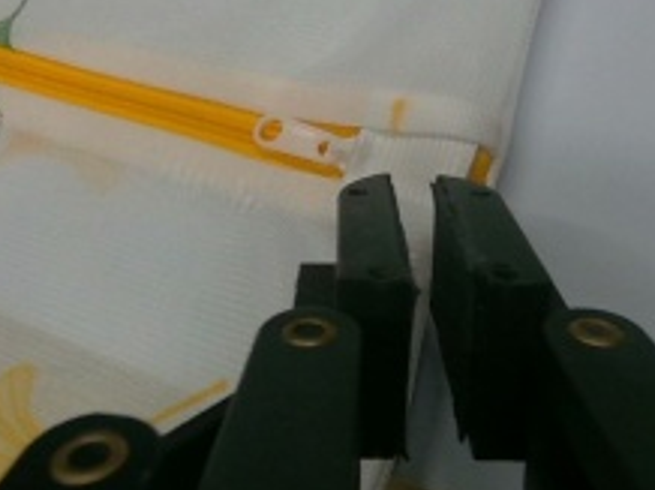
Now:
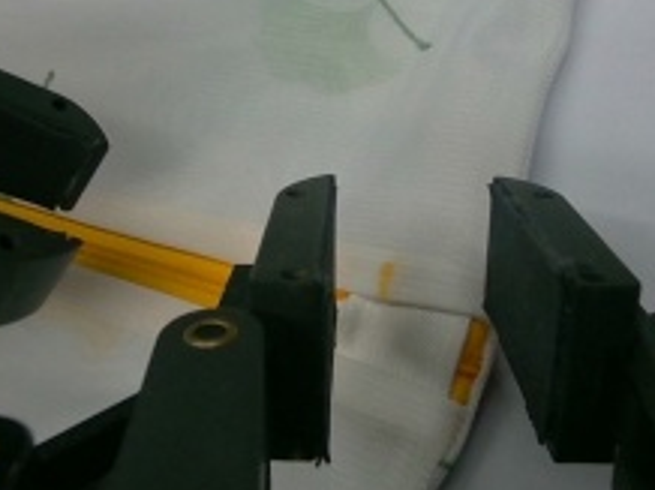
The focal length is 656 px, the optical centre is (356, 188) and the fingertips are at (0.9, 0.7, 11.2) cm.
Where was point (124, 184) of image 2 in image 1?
[131, 32]
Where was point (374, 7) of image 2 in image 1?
out of view
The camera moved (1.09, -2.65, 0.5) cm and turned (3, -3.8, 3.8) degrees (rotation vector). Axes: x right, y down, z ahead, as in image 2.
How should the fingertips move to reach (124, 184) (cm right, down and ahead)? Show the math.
Match in image 1: (131, 32)
Lens distortion: small
With the camera's turn undone = (131, 32) rotated by (-3, 3.8, -3.8) degrees = (172, 84)
Disparity in y = 84 − 184 = -100 px
Pixels from centre = 84 − 188 = -104 px
Depth = (focal length × move down − pixels from centre × move ahead) / disparity = (656 × (-2.65) − (-104) × 0.5) / (-100) = (-1738.4 − (-52)) / (-100) = -1686.4 / (-100) = 16.9 cm
Right of the camera = (x − centre x) × depth / focal length = (124 − 356) × 16.9 / 656 = -6.0 cm
Down from the camera = (y − centre y) × depth / focal length = (184 − 188) × 16.9 / 656 = -0.1 cm
Offset = (right, down, depth) − fingertips = (-6.0, -0.1, 16.9) − (0.9, 0.7, 11.2) = (-6.9, -0.8, 5.7) cm
Between the fingers? no
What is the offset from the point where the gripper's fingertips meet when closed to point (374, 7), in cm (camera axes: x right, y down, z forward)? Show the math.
Match in image 1: out of view, so can't triangulate
Depth ≈ 16.8 cm
Right of the camera = (x − centre x) × depth / focal length = (374 − 356) × 16.8 / 656 = 0.5 cm
Down from the camera = (y − centre y) × depth / focal length = (7 − 188) × 16.8 / 656 = -4.6 cm
Offset = (right, down, depth) − fingertips = (0.5, -4.6, 16.8) − (0.9, 0.7, 11.2) = (-0.4, -5.3, 5.6) cm
Between the fingers? no
